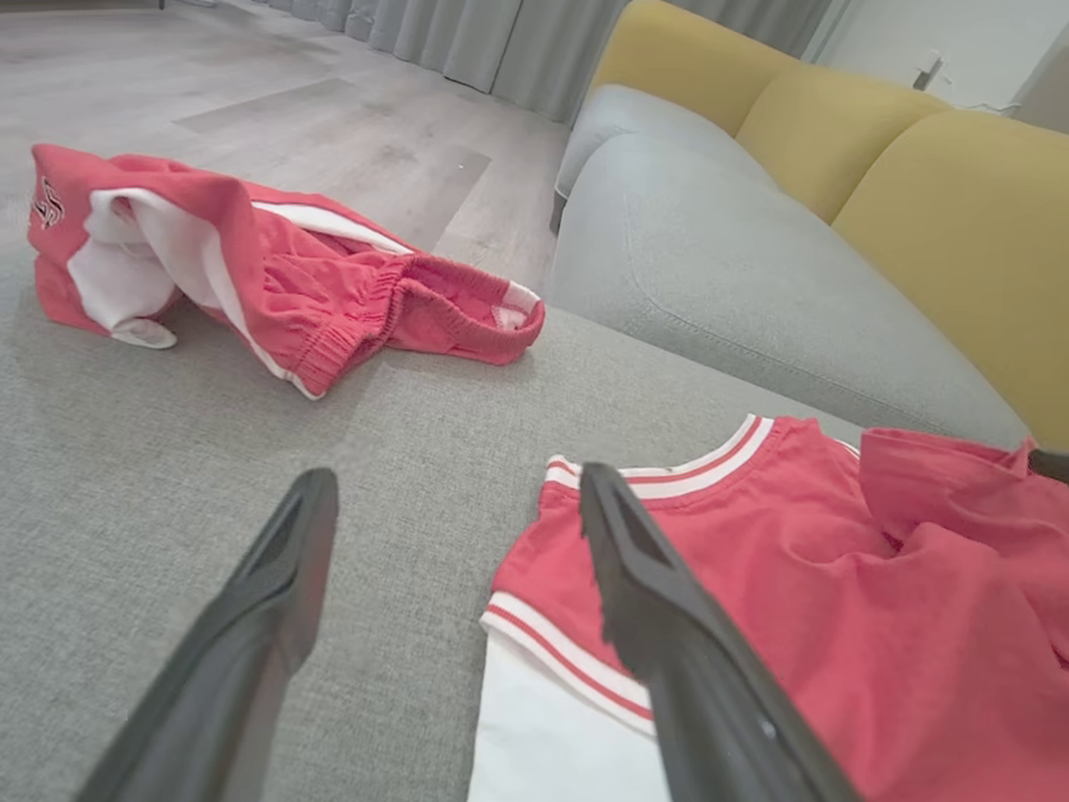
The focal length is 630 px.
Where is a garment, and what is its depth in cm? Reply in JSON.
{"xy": [156, 230], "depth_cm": 21.5}
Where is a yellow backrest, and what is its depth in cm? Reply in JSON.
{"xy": [825, 119], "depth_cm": 172.9}
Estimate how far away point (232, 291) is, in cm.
23.9
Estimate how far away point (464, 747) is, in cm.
18.0
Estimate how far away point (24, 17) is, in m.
1.831
